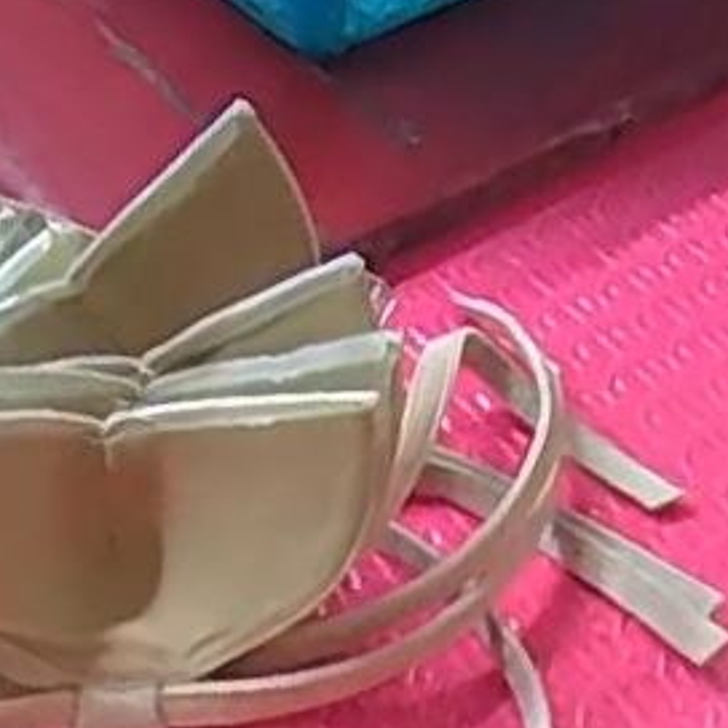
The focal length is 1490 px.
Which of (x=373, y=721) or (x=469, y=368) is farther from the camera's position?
(x=469, y=368)

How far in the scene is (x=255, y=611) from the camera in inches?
13.85

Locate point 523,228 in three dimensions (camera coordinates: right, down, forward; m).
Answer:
(0.054, -0.046, 0.501)

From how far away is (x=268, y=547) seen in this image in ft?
1.135

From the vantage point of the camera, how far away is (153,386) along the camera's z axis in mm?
360

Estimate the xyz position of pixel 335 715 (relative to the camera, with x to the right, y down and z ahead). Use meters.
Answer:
(-0.007, 0.085, 0.370)

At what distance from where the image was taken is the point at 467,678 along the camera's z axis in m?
0.381

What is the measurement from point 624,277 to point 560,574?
0.123 m

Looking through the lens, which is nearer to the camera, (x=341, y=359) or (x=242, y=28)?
(x=341, y=359)

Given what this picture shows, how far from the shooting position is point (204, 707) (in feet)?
1.176

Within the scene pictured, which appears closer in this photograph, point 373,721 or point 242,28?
point 373,721

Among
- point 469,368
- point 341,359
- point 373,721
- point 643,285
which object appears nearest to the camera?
point 341,359

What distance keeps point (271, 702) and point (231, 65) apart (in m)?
0.250

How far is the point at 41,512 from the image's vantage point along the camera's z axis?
34.5 centimetres

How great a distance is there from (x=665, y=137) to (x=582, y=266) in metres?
0.080

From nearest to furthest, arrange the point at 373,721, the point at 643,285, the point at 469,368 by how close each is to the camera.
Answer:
the point at 373,721 < the point at 469,368 < the point at 643,285

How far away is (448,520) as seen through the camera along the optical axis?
16.47 inches

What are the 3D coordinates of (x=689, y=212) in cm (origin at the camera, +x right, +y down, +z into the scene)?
(11.2, -5.2, 51.2)

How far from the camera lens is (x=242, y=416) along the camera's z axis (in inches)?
13.32

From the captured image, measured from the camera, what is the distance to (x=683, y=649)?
382mm

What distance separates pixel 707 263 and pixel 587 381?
0.234ft

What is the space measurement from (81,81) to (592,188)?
0.184 metres

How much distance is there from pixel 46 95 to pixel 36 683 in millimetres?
235
